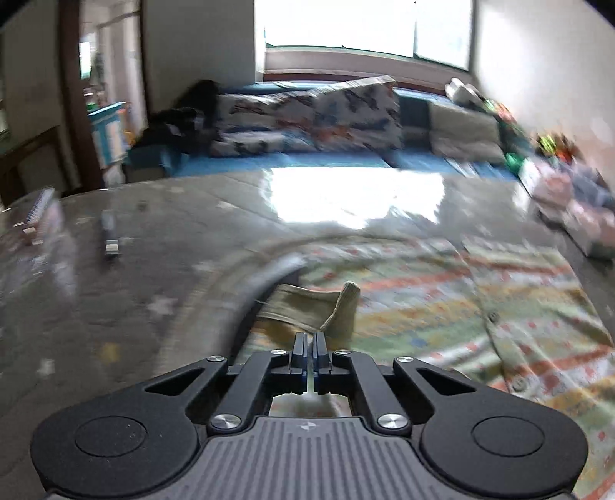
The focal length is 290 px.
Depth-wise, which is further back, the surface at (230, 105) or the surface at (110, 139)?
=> The surface at (110, 139).
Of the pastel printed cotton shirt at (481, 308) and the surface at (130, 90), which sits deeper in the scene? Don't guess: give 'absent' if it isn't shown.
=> The surface at (130, 90).
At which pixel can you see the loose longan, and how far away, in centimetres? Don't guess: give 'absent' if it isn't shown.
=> absent
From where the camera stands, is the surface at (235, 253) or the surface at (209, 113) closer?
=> The surface at (235, 253).
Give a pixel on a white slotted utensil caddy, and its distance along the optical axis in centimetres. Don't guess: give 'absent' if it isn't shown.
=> absent
